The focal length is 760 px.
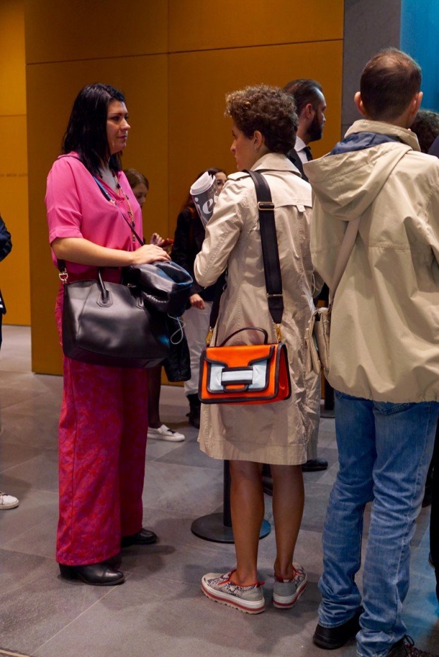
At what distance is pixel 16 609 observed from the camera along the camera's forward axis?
2.62m

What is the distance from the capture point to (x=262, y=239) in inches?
96.3

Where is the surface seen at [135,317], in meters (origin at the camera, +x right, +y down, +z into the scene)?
(-0.29, -0.04, 2.62)

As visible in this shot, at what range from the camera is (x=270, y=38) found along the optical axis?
5.74 metres

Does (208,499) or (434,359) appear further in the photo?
(208,499)

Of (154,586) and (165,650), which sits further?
(154,586)

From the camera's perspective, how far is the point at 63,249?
261cm

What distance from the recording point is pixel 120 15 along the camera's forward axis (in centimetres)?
618

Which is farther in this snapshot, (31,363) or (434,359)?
(31,363)

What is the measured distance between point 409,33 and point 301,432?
13.6ft

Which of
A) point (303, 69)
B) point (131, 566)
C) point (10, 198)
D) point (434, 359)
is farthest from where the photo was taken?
point (10, 198)

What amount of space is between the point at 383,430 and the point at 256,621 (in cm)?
89

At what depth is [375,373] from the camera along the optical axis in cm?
205

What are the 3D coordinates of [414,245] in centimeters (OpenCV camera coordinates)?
(52, -22, 203)

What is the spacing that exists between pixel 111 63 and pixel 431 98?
9.46ft

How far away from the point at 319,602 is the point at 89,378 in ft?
3.76

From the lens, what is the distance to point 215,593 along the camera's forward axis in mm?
2674

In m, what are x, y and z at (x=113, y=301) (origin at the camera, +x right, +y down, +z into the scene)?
(-0.36, -0.09, 2.61)

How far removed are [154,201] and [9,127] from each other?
446 cm

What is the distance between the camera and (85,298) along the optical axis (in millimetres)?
2574

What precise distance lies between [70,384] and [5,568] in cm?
80

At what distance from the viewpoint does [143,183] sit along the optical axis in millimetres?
4500

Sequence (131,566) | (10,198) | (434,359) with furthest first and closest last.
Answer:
(10,198)
(131,566)
(434,359)
